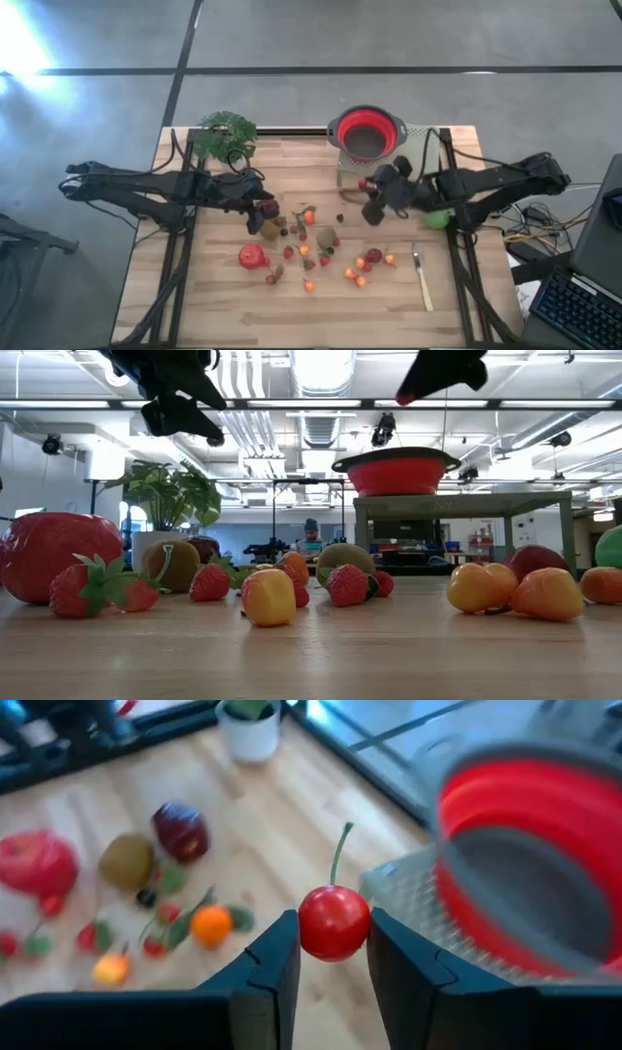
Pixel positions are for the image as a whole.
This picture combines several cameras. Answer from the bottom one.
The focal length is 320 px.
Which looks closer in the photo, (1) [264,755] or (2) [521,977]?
(2) [521,977]

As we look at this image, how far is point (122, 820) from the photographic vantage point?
18.36 inches

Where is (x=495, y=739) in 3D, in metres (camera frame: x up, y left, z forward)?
(0.108, -0.148, 0.251)

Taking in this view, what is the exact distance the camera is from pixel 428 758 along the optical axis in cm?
23.5

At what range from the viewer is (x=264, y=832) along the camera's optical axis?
467 mm

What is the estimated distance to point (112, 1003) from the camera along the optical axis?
0.035m

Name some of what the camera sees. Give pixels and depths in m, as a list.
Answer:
- red cherry (333,923): 0.097 m

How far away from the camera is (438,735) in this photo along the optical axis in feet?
6.761

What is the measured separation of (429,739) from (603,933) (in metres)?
2.077

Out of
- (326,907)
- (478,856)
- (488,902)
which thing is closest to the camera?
(326,907)

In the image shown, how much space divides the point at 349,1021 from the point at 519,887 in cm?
21.0

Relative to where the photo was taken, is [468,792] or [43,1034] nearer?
[43,1034]

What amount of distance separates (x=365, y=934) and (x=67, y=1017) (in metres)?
0.082

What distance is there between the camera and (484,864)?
0.287 metres

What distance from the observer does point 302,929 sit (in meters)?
0.102

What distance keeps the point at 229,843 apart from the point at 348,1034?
288 millimetres

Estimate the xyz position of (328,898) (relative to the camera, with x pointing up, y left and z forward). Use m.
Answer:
(-0.007, -0.006, 0.100)

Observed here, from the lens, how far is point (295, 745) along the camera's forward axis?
591mm
